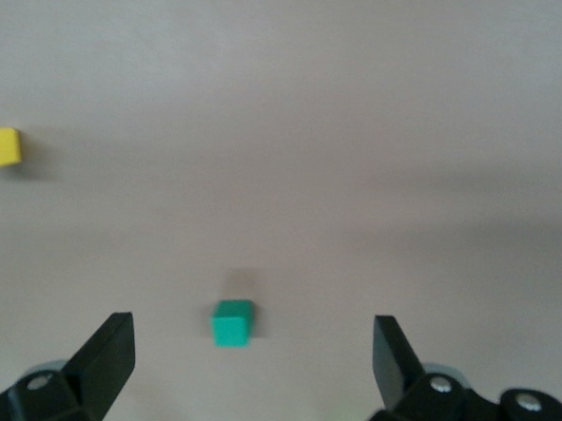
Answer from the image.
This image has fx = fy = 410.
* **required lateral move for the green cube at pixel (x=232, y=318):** left
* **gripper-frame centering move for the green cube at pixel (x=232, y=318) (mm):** 60 to the left, 186 down
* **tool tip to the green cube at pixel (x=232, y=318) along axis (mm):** 392
